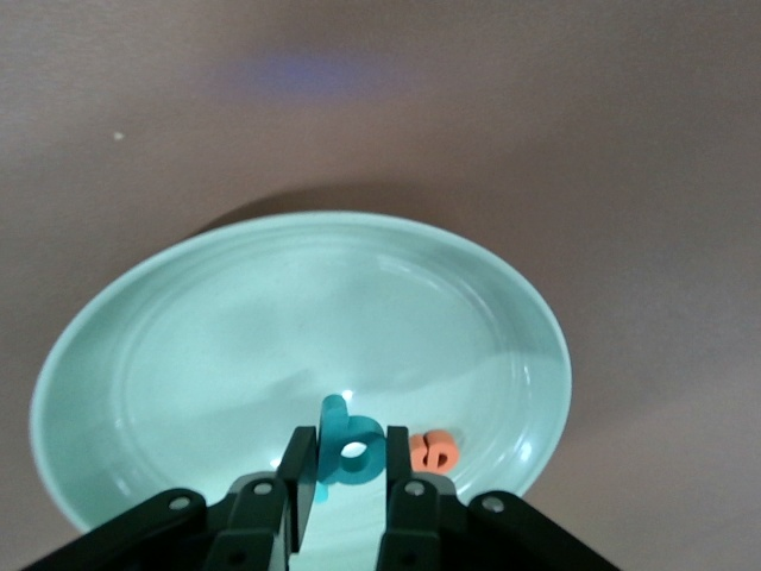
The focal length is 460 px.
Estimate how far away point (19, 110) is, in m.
0.13
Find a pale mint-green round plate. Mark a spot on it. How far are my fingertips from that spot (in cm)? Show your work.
Where the fingertips would meet: pixel (353, 454), depth: about 16.4 cm
Pale mint-green round plate: pixel (181, 381), depth: about 17.6 cm
Ahead = object depth - fingertip depth = 17.6 - 16.4 = 1.2 cm
Right of the fingertips: about -6.7 cm
Down from the fingertips: about -2.4 cm
Distance = sqrt(ahead^2 + right^2 + down^2) = sqrt(1.2^2 + (-6.7)^2 + (-2.4)^2) = 7.2 cm
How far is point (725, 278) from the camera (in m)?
0.20
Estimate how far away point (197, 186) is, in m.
0.14
